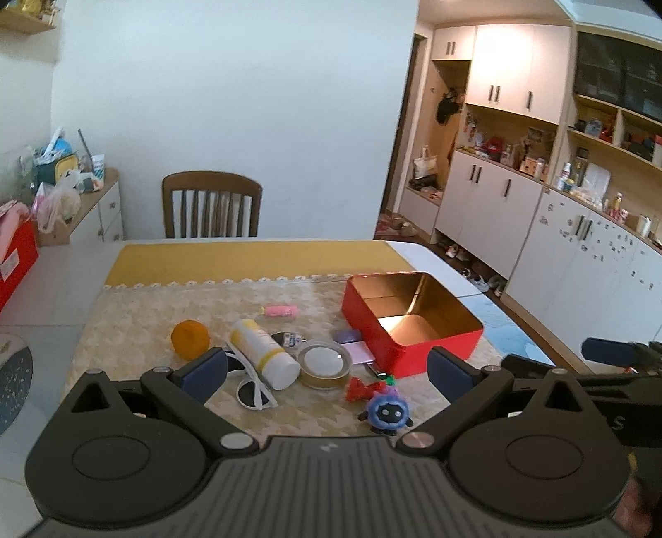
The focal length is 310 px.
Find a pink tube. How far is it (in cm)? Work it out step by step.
Pixel: (281, 311)
Endpoints: (262, 310), (298, 311)
Span in pixels = √((298 − 262)² + (311 − 310)²) = 36 px
True span ≈ 5.9 cm
Distance = focal length × true span ÷ span in pixels = 310 × 5.9 ÷ 36 = 50.8 cm
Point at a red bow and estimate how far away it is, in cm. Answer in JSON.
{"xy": [364, 389], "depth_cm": 37.7}
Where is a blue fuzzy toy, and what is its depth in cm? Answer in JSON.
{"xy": [387, 411], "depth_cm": 32.4}
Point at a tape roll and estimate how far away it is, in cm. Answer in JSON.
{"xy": [325, 364], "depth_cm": 40.5}
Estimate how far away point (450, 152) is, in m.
2.64
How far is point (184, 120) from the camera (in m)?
1.06
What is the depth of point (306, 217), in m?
1.52
